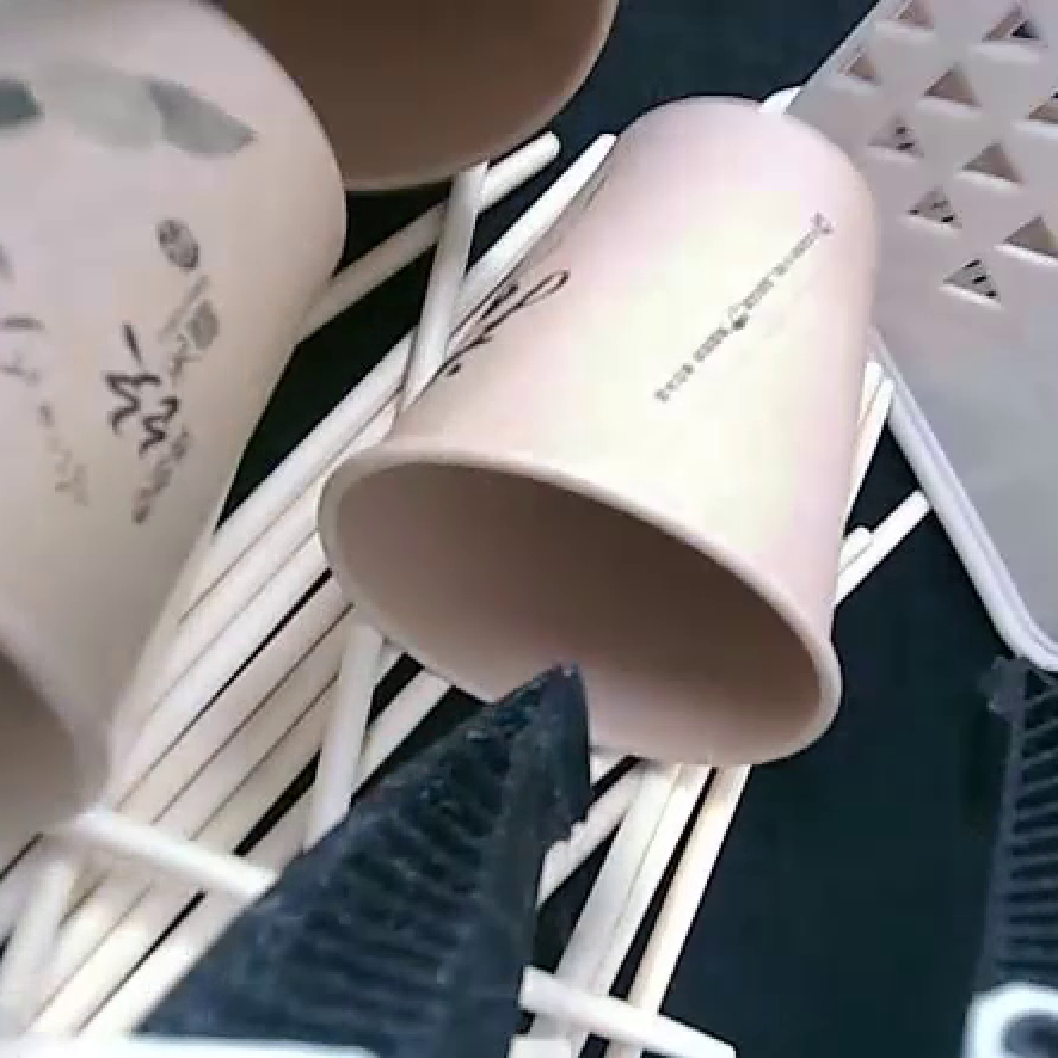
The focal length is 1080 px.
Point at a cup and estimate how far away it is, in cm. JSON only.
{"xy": [607, 495], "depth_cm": 11.7}
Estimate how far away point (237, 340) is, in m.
0.12
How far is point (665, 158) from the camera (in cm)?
16.5
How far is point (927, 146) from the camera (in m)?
0.21
